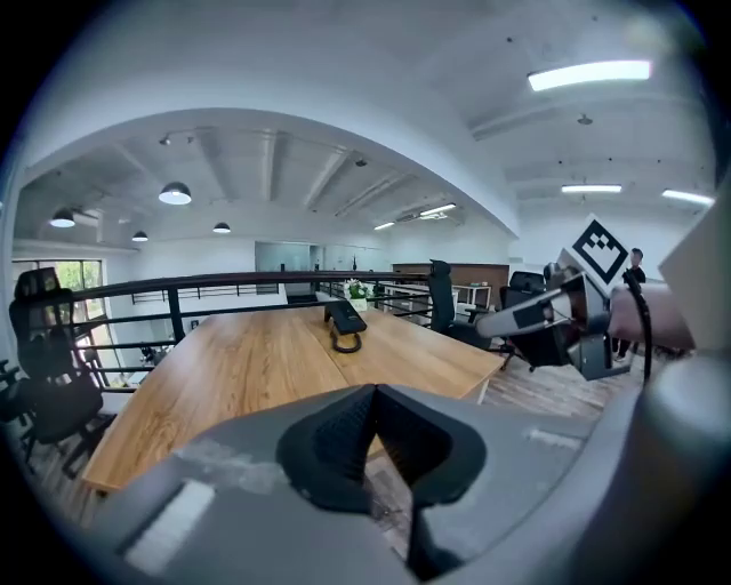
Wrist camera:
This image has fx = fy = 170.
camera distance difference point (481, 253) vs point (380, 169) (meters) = 1.2
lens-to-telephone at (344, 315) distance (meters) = 0.7
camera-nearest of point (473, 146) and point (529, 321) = point (529, 321)
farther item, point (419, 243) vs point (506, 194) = point (419, 243)
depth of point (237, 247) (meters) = 4.2
